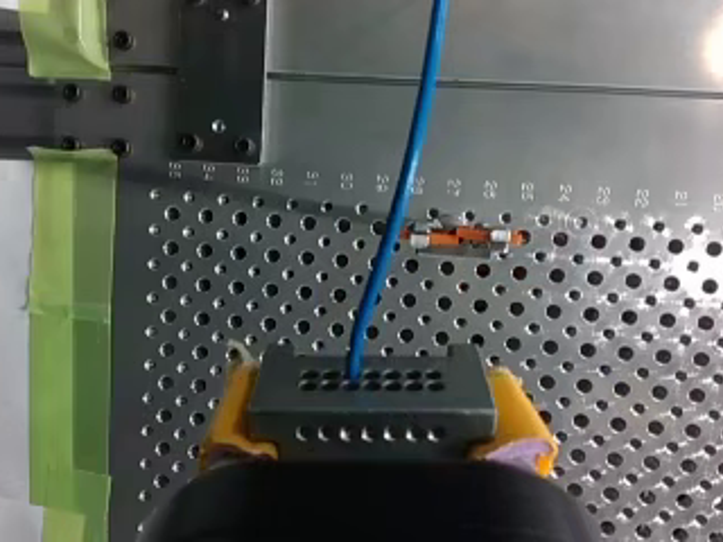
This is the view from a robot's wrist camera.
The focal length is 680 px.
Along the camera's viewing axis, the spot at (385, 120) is 14.9in out.
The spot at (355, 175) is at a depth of 15.1in.
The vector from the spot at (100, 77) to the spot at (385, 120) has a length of 6.5in.
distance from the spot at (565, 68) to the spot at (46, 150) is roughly 11.6in
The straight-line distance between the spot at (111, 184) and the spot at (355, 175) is 5.6in.
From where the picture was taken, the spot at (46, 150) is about 15.6in away.
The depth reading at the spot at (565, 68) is 14.5in.
